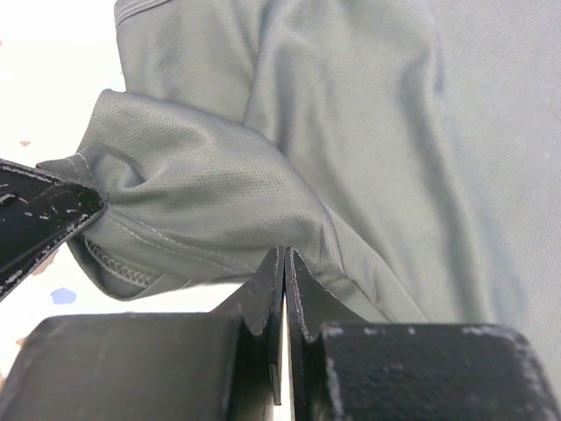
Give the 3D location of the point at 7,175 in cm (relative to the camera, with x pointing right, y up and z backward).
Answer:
(-9.1, 1.3, -11.1)

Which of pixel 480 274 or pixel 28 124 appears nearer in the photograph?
pixel 480 274

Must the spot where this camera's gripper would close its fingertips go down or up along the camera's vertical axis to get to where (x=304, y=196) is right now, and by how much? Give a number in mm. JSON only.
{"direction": "up", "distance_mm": 27}

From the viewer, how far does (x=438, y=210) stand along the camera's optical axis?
176 mm

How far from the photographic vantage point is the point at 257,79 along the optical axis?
17.1 cm

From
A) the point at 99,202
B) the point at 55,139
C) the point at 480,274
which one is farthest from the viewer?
the point at 55,139

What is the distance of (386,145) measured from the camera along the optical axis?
7.08 inches

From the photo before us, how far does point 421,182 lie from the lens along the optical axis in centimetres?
17.7

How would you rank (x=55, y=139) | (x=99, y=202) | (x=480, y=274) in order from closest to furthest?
1. (x=99, y=202)
2. (x=480, y=274)
3. (x=55, y=139)

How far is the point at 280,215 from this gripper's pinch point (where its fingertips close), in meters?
0.018

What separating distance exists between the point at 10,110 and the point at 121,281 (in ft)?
0.421

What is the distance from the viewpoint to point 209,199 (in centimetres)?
15.2

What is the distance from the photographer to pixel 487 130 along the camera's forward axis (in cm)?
17.9

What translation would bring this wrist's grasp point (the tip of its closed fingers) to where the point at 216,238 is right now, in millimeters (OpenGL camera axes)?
(-30, 8, -4)

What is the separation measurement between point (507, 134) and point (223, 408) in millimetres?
200

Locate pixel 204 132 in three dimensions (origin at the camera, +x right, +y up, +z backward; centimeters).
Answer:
(-3.7, 3.7, -15.2)

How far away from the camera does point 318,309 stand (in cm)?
8.2

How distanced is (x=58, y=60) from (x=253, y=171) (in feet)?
0.478

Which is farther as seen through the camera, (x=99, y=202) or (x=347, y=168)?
(x=347, y=168)

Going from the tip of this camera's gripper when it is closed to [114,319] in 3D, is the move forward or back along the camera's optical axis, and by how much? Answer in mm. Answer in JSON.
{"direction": "back", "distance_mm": 116}

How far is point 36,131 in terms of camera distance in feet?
0.639

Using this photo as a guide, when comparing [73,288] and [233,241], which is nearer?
[233,241]

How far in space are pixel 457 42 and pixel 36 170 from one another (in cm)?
20.5

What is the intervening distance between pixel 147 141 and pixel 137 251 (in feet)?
0.163

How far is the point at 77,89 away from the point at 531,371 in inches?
9.23

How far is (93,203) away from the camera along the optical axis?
0.459 ft

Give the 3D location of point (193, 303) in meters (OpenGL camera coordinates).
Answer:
(-0.050, -0.046, -0.181)
